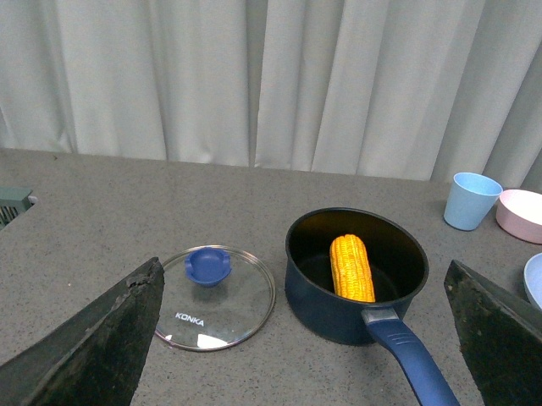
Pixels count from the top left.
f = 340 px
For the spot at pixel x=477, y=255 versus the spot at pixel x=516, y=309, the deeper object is the spot at pixel x=477, y=255.
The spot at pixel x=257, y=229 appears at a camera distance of 56.1 cm.
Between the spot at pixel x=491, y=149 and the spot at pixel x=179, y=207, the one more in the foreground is the spot at pixel x=179, y=207.
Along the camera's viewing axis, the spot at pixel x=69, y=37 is 61.3 cm out.
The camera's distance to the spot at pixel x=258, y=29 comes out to 60.4 cm.
